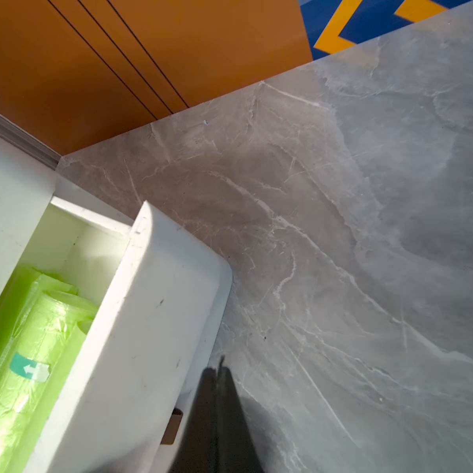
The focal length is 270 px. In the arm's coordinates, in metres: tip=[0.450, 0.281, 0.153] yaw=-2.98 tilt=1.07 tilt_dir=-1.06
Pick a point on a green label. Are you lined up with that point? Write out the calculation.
Green label: pixel (32, 370)
Going straight down, the gripper lands at: (312, 386)
Error right in the image ≈ -0.178 m
Error up in the image ≈ 0.008 m
Image right, in the arm's axes = (cos(yaw), sin(yaw)) = (cos(-2.98), sin(-2.98)) = (-0.987, -0.161)
Image up, in the arm's axes = (-sin(yaw), cos(yaw)) = (0.161, -0.987)
Move = error right * image right + error up * image up = -0.178 * (-0.987, -0.161) + 0.008 * (0.161, -0.987) = (0.177, 0.021) m
Target = tip + move = (0.450, 0.281) + (0.177, 0.021) = (0.627, 0.302) m
Distance to move = sqrt(0.177^2 + 0.021^2) = 0.178 m
Lined up (within 0.02 m)? 0.178 >= 0.02, so no
